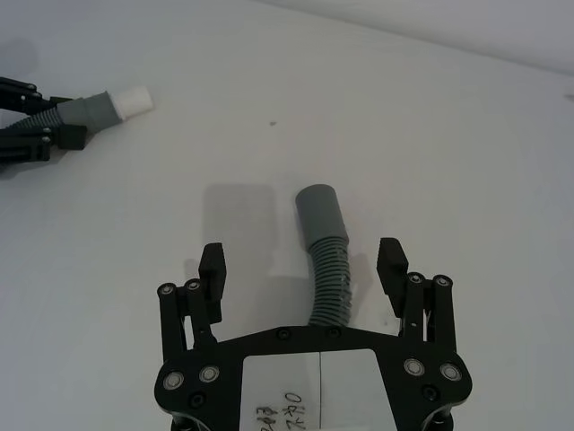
The distance from the camera to point (244,115) is 27.2 cm.
The picture puts point (556,54) at a depth of 31.4 cm.
Depth comparison of point (222,230) and point (170,74): the farther is point (170,74).
Point (244,115) lies at a distance from point (200,121) of about 3.4 cm.
From the lens, point (148,125) is about 26.6 cm away.
Relative to the camera, point (376,213) sits at a depth of 23.8 cm.
Seen from the camera, point (200,121) lies at a depth of 26.8 cm.
